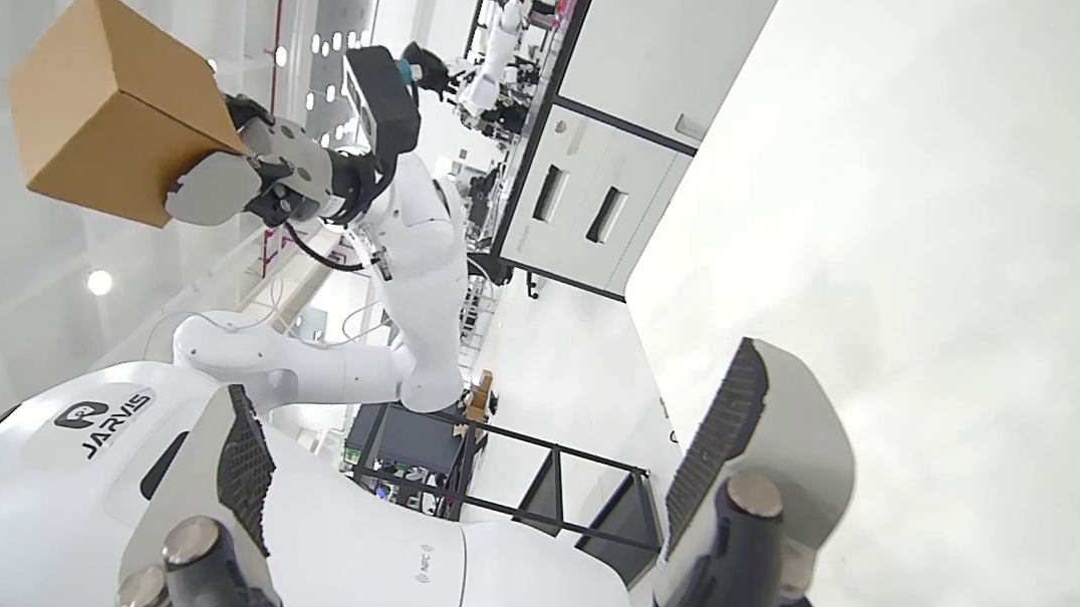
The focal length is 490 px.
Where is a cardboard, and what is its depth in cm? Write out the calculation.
Position in the image: (114, 105)
Endpoints: (29, 53), (179, 175)
Apparent size = sqrt((179 - 29)**2 + (175 - 53)**2) = 193 px
Real size ~ 9.5 cm
Depth = focal length * real size / apparent size = 490 * 9.5 / 193 = 24.1 cm
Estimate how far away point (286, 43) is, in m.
5.885
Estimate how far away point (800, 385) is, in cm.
8.7
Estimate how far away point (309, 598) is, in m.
0.380
